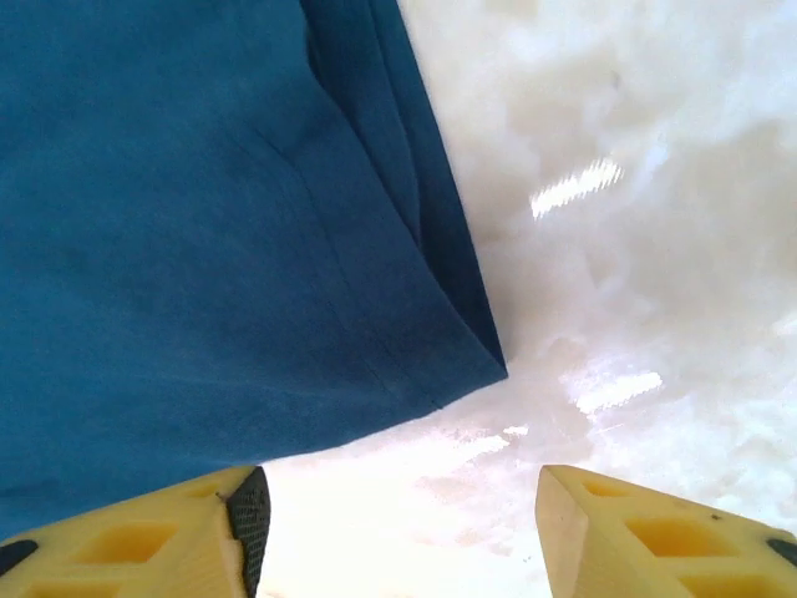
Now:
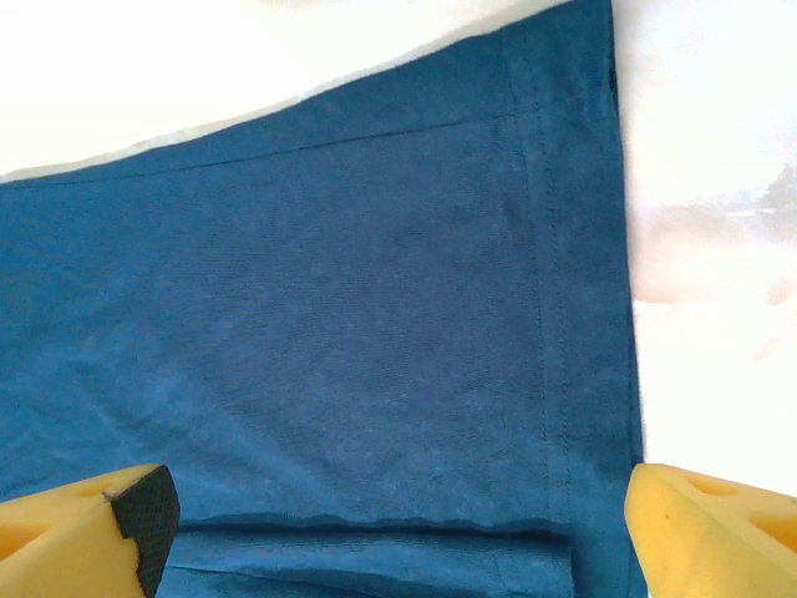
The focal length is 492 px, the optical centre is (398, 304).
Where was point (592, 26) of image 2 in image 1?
out of view
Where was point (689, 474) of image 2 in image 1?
on the gripper
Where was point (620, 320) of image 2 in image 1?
out of view
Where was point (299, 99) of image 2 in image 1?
out of view
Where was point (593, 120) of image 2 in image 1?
out of view
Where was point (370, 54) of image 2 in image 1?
out of view
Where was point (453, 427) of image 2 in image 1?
out of view
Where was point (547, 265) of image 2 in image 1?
out of view
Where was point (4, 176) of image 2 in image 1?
out of view
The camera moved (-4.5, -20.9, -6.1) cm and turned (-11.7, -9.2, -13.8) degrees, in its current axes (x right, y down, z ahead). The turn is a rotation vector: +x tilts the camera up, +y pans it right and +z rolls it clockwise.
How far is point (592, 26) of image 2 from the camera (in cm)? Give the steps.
In image 1: out of view, so can't triangulate
Depth by eye: about 12.2 cm
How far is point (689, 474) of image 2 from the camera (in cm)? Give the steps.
In image 1: it moves with the camera, so can't triangulate
Depth by eye: about 8.4 cm
